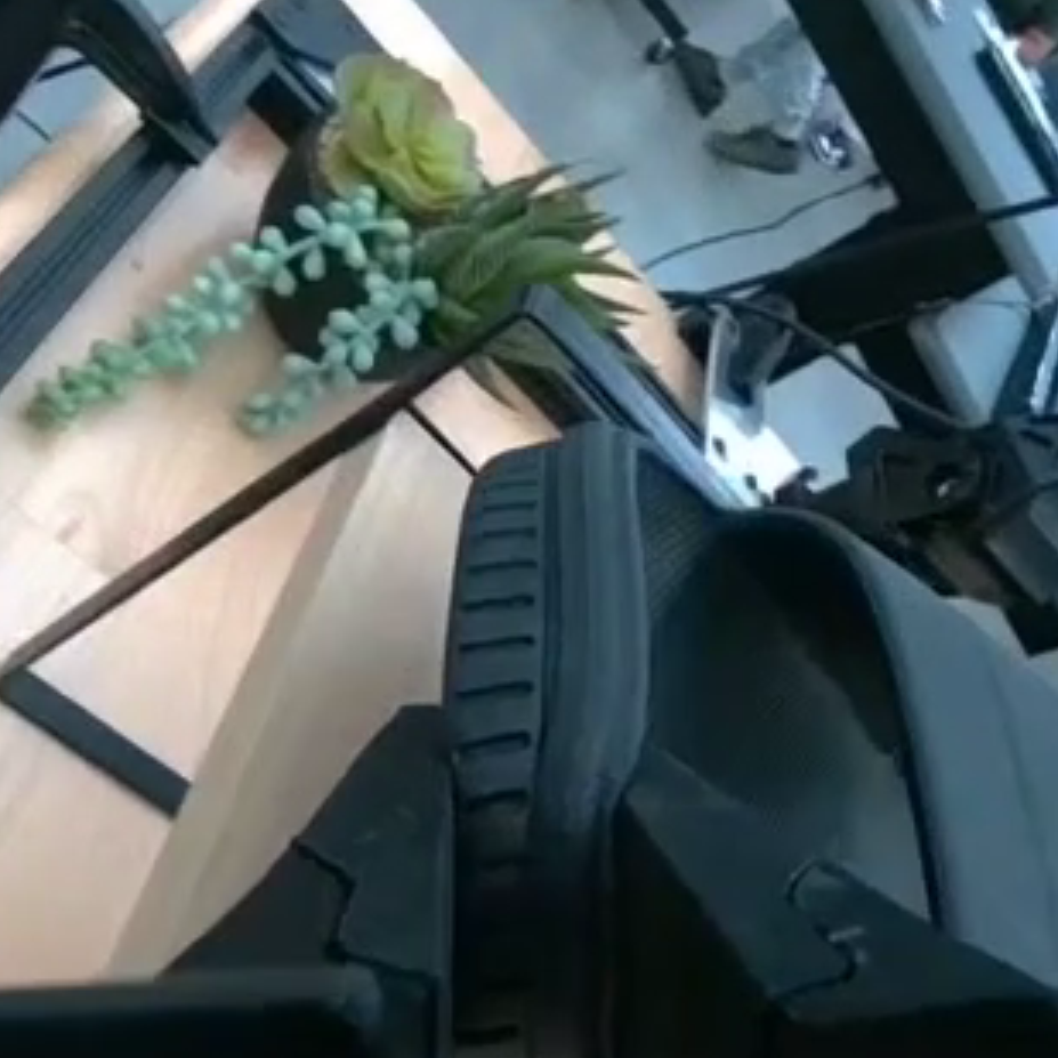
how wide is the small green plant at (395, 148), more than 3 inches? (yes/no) No
